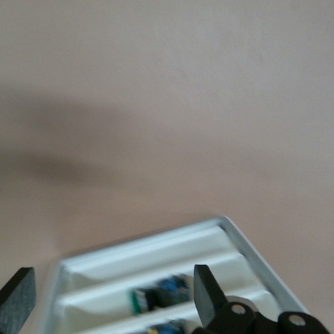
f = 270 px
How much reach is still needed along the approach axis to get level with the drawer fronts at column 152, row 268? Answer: 217 mm
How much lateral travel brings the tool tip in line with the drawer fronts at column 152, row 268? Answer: Right 38 mm
